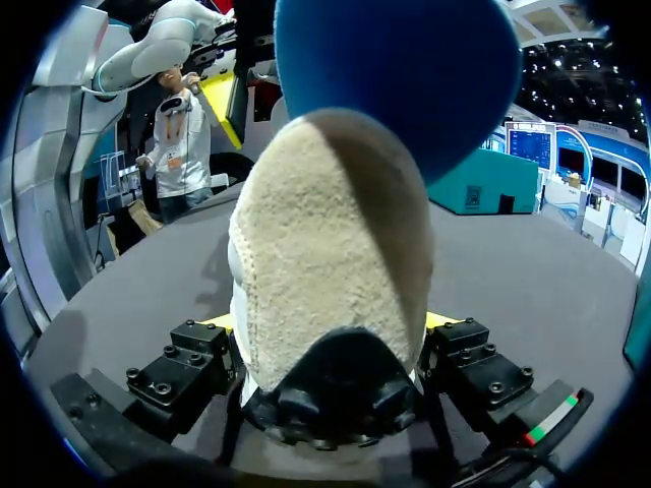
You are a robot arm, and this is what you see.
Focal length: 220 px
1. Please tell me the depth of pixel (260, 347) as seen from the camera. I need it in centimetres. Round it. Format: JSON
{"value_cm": 5}
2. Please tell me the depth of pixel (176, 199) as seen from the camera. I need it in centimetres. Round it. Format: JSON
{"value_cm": 111}
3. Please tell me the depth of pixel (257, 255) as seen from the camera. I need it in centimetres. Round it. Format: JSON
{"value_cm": 5}
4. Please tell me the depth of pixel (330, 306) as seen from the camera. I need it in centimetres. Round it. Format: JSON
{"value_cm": 5}
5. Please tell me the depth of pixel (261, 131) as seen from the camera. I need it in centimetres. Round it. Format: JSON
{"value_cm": 227}
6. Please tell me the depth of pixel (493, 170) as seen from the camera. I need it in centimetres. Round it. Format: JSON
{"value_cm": 34}
